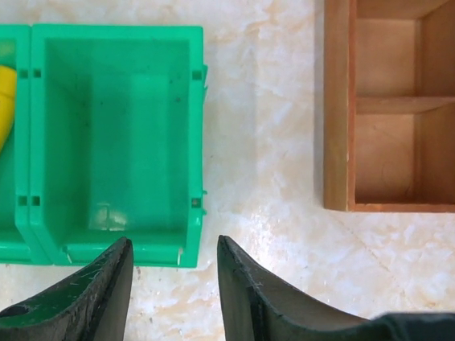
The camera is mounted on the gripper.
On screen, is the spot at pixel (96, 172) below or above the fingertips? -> above
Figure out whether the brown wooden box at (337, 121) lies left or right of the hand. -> right
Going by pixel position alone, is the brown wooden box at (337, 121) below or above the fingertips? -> above
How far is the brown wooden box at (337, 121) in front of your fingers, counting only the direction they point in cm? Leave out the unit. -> 15.4
